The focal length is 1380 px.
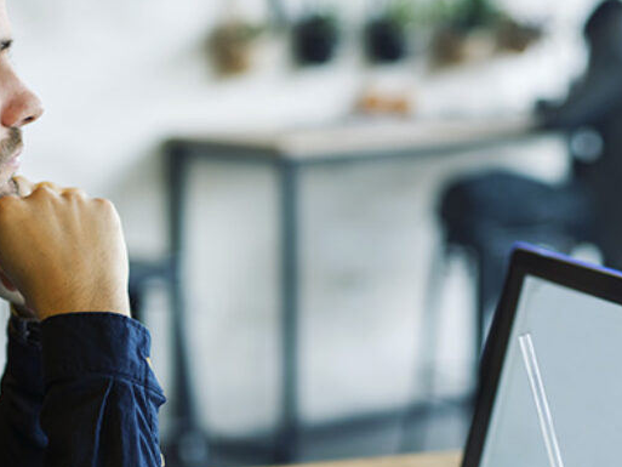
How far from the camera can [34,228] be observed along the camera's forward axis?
1.23 metres

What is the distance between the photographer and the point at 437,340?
5111 mm

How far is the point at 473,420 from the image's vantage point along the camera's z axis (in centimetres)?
141

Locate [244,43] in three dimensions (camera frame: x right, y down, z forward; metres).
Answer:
(-0.22, -0.61, 4.49)

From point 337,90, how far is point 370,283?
27.1 inches

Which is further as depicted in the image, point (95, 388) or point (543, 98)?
point (543, 98)

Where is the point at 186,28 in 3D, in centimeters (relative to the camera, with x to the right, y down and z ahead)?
(-40, -66, 448)

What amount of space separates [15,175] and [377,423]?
3.72 m

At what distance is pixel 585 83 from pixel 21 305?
3.27 meters

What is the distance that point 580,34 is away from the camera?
5.27 metres

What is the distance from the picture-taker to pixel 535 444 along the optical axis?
131 cm

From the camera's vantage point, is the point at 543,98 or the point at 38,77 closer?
the point at 38,77

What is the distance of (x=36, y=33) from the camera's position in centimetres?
415

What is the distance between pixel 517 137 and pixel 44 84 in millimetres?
1500

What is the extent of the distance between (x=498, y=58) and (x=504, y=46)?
12 cm

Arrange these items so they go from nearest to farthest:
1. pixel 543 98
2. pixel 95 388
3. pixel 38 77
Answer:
pixel 95 388 → pixel 38 77 → pixel 543 98

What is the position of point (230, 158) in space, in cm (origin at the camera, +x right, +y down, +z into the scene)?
(-25, -23, 426)

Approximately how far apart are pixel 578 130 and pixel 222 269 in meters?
1.23

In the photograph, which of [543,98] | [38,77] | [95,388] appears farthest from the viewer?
[543,98]

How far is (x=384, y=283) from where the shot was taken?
4.97m

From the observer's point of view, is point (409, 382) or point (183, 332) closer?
point (183, 332)

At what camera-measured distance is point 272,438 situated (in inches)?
185

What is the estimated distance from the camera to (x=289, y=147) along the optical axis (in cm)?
397
